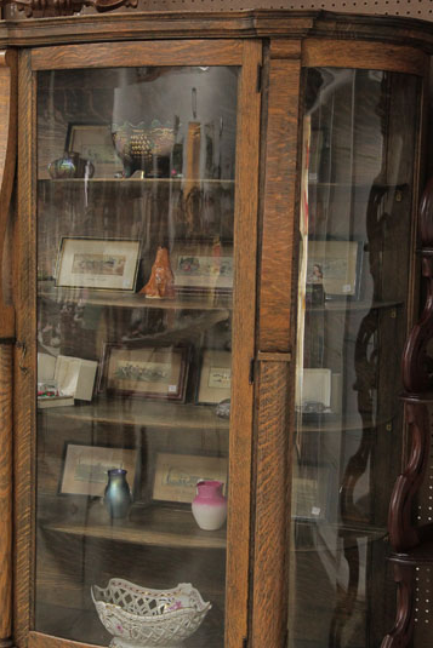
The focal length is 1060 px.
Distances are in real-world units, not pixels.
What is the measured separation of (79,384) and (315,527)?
0.78 metres

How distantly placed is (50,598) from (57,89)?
1.45m

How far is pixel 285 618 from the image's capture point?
2.84 metres

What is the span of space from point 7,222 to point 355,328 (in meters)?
1.01

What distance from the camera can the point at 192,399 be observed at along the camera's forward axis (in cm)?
291

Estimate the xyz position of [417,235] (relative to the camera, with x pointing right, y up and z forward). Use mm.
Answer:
(560, 246, 2970)

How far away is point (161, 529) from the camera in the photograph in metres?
2.97

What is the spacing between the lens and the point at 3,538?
9.92 feet

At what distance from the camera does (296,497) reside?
2.86 meters

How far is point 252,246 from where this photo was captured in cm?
278

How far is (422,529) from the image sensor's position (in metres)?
2.89

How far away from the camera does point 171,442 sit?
9.69ft

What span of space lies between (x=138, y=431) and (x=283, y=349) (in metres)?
0.51

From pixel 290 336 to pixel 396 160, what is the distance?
0.58m

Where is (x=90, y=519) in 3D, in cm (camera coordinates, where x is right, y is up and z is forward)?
(-36, -56, 302)

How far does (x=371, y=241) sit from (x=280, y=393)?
1.61 feet

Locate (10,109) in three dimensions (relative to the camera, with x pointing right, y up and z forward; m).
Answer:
(-0.57, 0.59, 2.92)

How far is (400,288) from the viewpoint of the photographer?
2.97 meters
